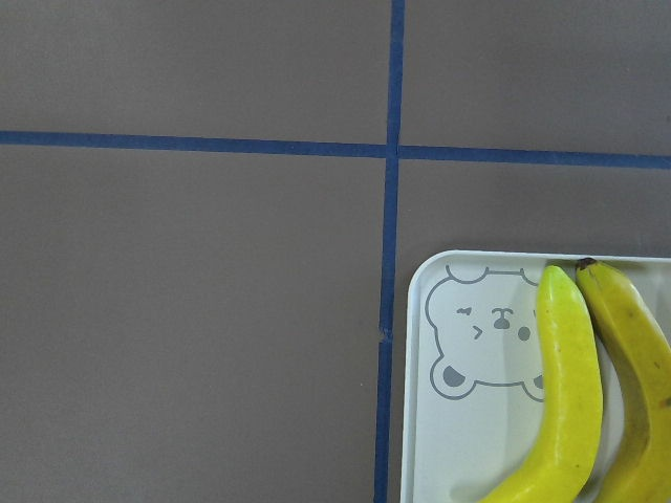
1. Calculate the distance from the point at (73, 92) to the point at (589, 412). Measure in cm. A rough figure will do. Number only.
43
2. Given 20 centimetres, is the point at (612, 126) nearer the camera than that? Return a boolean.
False
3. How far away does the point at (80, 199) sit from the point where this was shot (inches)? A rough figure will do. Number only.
14
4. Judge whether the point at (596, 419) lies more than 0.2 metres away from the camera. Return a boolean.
True
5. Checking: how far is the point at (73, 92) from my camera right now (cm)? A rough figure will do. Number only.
36
